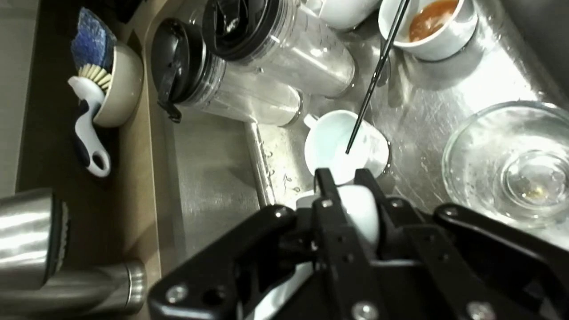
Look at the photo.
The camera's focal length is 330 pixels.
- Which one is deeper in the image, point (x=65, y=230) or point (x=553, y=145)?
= point (x=553, y=145)
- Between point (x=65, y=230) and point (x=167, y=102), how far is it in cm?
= 24.7
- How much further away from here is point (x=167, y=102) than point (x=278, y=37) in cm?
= 7.6
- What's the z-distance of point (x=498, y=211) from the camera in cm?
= 30.7
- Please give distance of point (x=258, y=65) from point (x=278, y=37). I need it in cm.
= 3.9
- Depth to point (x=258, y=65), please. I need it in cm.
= 33.4
